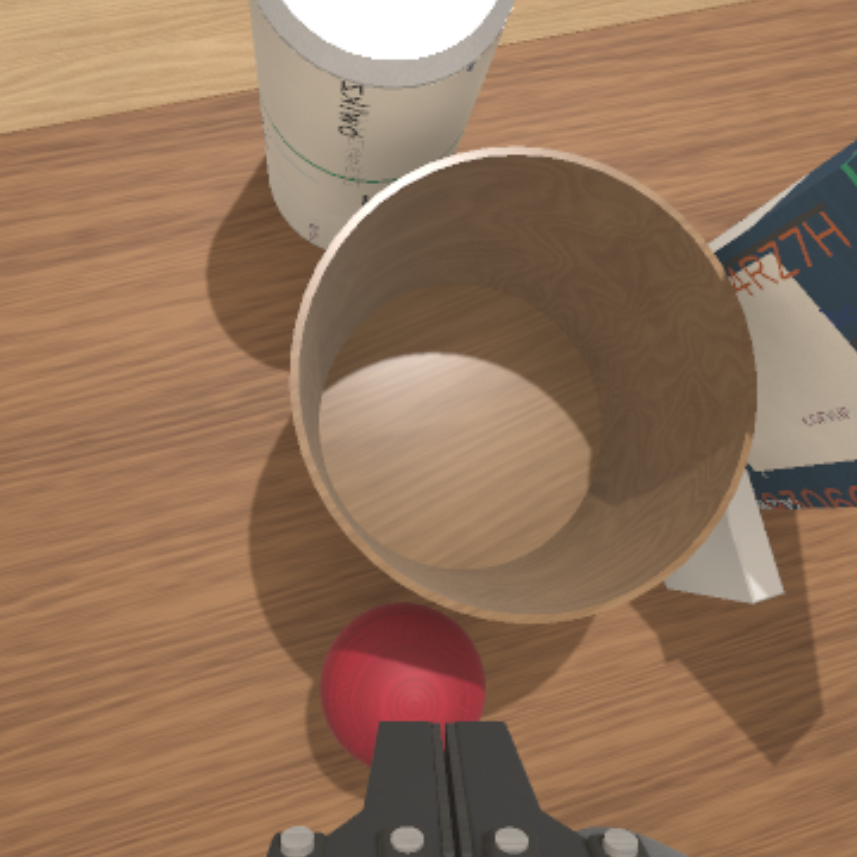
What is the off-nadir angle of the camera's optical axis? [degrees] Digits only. 12
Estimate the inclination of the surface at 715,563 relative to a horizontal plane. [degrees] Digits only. 90
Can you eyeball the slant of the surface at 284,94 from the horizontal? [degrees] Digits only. 90
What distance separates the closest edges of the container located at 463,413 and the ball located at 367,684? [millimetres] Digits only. 9
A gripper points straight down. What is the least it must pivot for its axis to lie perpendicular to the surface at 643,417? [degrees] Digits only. 85
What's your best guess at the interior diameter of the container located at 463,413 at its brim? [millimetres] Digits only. 123
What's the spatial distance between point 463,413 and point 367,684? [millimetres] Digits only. 111
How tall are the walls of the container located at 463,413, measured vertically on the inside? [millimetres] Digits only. 90
